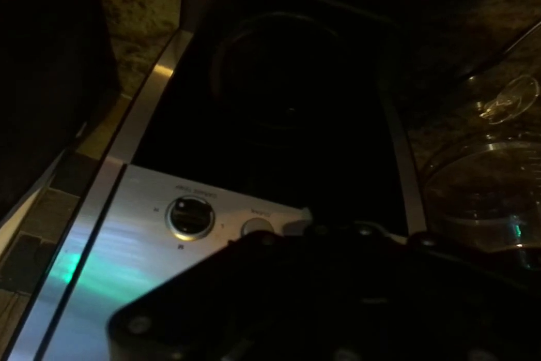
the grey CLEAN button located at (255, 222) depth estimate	16cm.
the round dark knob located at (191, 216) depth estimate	15cm.
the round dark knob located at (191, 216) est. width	2cm.
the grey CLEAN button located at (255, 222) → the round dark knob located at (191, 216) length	3cm.
